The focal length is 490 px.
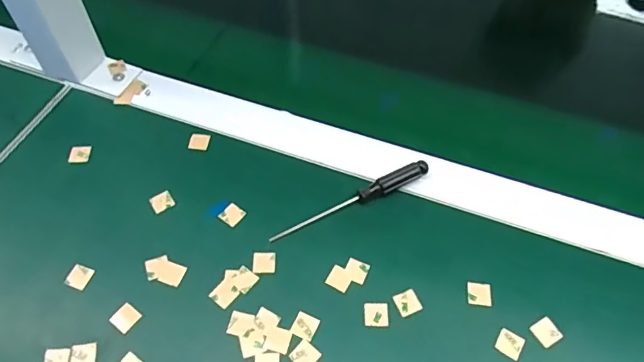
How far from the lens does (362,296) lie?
0.33m

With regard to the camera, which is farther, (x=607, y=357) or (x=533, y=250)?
(x=533, y=250)

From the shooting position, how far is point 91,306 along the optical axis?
327mm

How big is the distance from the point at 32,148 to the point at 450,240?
1.132 feet

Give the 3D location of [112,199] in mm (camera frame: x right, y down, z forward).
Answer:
(-162, 15, 375)

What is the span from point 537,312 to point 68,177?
0.36 m

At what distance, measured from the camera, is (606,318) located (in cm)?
32.4

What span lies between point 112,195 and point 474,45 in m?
0.79

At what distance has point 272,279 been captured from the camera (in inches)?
13.29

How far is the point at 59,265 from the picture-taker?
0.34m

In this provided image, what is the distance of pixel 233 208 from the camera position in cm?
36.8

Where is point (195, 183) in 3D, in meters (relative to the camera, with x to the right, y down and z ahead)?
(-0.100, 0.002, 0.386)

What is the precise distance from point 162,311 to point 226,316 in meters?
0.04

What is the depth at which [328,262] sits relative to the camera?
13.54 inches

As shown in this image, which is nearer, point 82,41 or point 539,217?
point 539,217

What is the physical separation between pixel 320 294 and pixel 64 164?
0.765ft

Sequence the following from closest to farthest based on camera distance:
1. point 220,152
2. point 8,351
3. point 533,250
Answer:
point 8,351 < point 533,250 < point 220,152

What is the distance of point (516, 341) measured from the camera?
0.32 meters

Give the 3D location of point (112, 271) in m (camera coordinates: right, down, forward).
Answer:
(-0.146, 0.063, 0.341)

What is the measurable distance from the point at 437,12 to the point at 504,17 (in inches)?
5.43

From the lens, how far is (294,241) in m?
0.35

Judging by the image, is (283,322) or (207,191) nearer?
(283,322)

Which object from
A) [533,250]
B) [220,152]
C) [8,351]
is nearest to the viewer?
[8,351]
